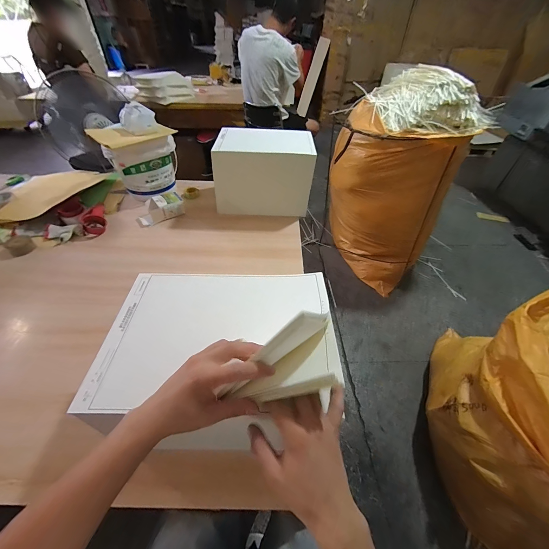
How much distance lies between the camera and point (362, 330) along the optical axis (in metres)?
1.521

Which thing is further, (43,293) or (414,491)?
(414,491)

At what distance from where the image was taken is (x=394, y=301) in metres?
1.743

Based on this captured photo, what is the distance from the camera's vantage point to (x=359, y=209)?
1.620 metres

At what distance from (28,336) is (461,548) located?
5.758ft

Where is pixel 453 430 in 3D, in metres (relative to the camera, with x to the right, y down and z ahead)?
(0.689, 0.601, 0.961)

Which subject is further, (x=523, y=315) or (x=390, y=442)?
(x=390, y=442)

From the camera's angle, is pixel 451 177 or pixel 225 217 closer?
pixel 225 217

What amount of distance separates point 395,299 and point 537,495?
1117 millimetres

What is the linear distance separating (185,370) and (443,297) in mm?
1914

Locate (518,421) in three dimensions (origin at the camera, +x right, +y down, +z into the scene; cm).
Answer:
(78.3, 47.3, 80.1)

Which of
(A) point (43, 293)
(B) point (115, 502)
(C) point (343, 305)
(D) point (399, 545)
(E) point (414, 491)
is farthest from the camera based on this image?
(C) point (343, 305)

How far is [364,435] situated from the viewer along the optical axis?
117.2 centimetres

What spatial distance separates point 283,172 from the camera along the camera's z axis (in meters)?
0.933

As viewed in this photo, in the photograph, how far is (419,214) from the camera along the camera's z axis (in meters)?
1.440

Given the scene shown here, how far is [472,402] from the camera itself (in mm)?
930

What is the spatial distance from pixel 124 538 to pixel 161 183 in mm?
1053

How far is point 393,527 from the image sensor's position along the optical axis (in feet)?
3.196

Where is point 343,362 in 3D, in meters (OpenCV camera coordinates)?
(0.384, 0.494, 1.396)

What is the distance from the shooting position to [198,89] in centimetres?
217.5

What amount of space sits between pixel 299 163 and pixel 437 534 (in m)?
1.565

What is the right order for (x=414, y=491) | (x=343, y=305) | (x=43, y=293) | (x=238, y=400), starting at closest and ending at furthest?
1. (x=238, y=400)
2. (x=43, y=293)
3. (x=414, y=491)
4. (x=343, y=305)

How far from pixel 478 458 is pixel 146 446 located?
1128mm
